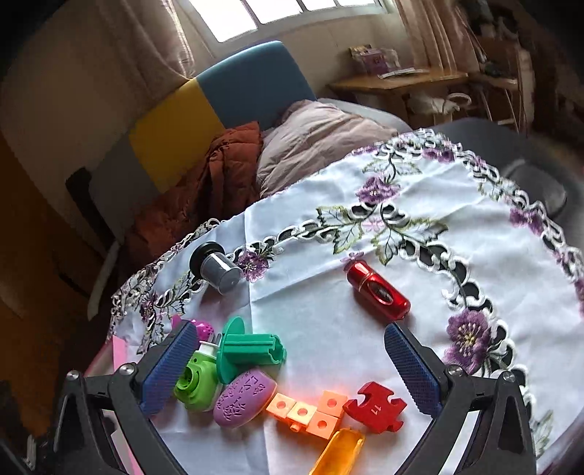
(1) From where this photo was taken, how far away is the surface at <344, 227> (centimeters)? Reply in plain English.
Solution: 27.8 centimeters, roughly.
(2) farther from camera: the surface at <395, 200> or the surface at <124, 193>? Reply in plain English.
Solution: The surface at <124, 193> sits farther back.
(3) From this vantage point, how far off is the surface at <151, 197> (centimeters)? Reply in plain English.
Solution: About 79.9 centimeters from the camera.
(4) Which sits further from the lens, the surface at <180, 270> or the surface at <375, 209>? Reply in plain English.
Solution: Probably the surface at <180, 270>.
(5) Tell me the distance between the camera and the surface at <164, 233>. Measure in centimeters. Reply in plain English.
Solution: Looks like 61.2 centimeters.
